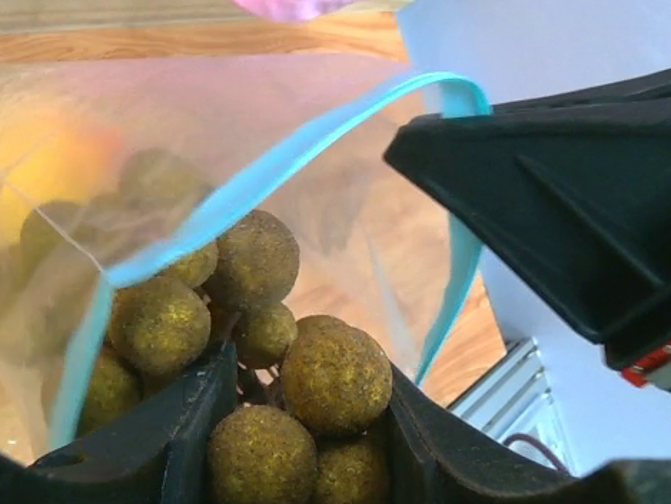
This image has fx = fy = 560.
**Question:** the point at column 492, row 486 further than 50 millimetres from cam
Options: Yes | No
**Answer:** Yes

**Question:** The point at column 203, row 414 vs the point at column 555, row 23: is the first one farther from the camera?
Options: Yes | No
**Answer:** No

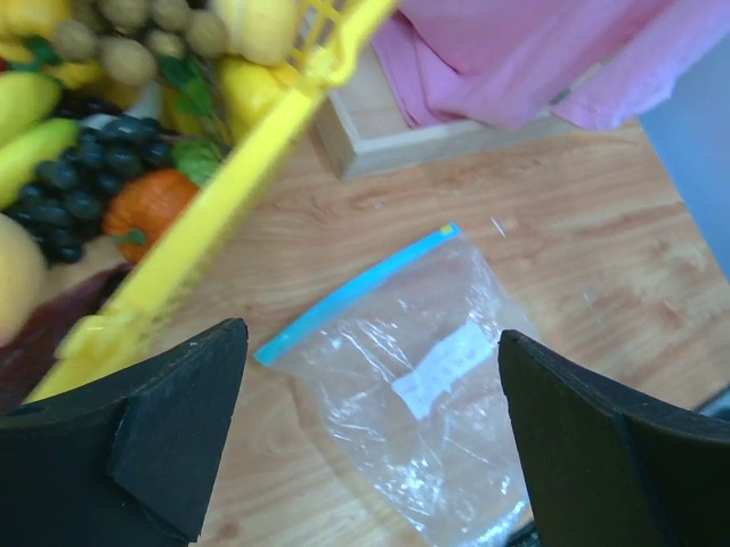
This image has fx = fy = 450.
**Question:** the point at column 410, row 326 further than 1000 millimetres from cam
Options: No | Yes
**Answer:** No

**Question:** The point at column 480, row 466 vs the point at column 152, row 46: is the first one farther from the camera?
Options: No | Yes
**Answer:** Yes

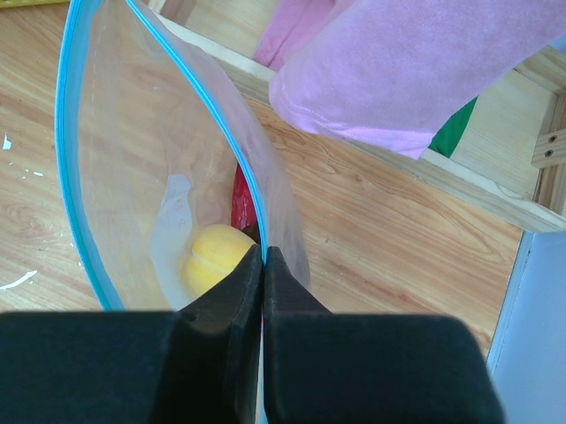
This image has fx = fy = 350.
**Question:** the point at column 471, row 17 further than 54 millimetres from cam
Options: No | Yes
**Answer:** Yes

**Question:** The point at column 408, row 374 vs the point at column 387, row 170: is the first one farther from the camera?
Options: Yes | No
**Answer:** No

